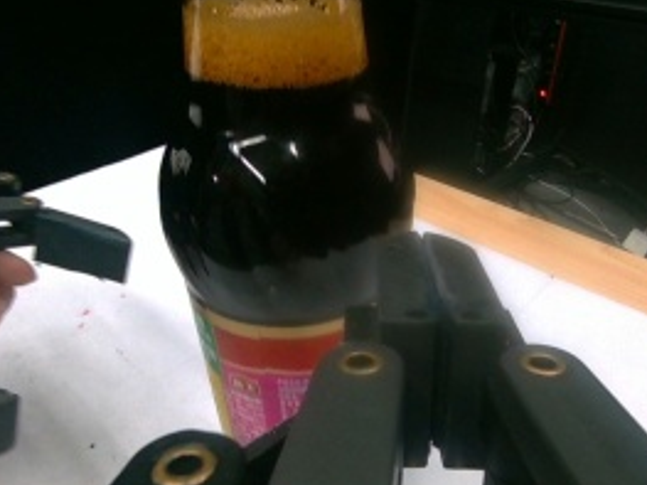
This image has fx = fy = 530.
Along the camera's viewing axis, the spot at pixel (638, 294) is 35.8 centimeters out.
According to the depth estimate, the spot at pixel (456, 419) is 7.7 centimeters from the camera.
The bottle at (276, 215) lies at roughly 11.4 centimeters from the camera.
